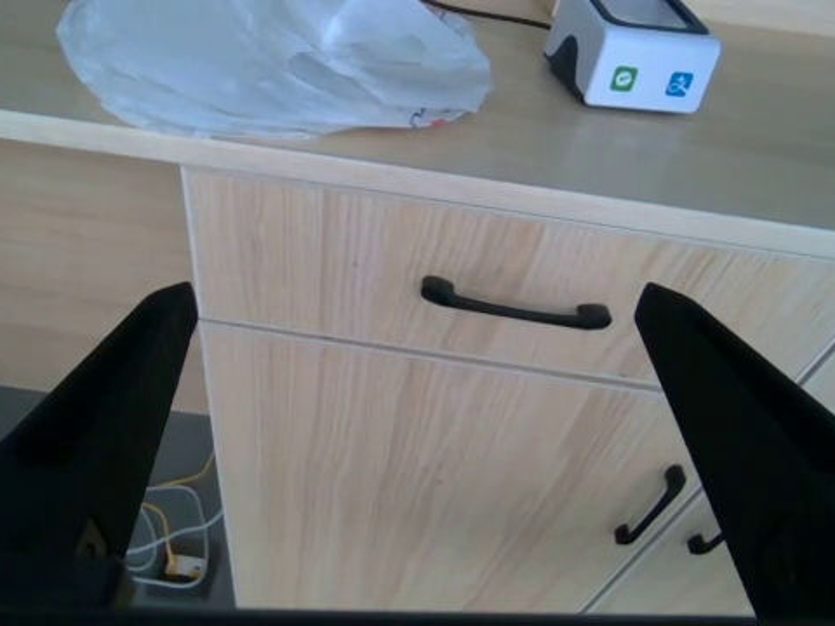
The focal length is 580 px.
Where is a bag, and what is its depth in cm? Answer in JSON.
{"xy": [265, 68], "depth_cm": 32.6}
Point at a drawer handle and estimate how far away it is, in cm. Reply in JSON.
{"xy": [439, 293], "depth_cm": 32.4}
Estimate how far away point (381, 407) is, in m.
0.421
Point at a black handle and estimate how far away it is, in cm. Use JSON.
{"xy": [628, 536], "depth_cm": 51.0}
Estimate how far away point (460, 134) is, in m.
0.333
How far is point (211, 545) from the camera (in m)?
1.201
